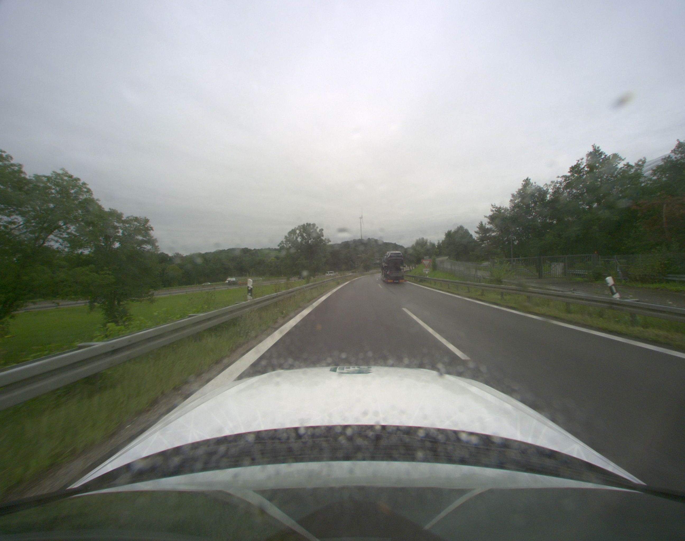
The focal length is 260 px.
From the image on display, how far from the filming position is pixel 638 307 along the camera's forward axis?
6272 millimetres

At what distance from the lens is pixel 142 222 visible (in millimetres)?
29917

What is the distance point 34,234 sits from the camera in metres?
20.1

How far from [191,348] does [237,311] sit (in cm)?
188

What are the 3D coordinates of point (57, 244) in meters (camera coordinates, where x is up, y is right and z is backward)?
(1.94, -23.18, -20.47)

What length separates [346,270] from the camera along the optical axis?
40.0 m

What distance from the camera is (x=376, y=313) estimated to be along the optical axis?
30.3 feet

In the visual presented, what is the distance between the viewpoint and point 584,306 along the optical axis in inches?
337

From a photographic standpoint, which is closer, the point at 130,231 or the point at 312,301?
the point at 312,301

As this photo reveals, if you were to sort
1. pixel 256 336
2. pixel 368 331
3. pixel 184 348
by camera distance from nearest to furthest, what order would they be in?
pixel 184 348
pixel 256 336
pixel 368 331

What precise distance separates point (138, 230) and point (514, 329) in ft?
117

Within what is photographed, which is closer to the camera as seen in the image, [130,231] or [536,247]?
[130,231]

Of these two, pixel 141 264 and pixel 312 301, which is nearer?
pixel 312 301

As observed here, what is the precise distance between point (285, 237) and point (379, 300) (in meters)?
41.3

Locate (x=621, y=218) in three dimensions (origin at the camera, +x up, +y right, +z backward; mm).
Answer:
(5199, 28383, -26484)

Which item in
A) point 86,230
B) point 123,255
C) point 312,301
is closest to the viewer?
point 312,301

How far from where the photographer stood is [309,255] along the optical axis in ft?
180

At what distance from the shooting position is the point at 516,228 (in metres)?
36.8

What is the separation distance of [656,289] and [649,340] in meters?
13.5

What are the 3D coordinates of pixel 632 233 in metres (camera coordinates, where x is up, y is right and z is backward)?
(3.10, 25.45, -22.84)

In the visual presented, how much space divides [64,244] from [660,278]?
4251cm

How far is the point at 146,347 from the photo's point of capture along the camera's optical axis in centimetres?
349

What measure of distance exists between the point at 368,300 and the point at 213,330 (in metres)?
8.47
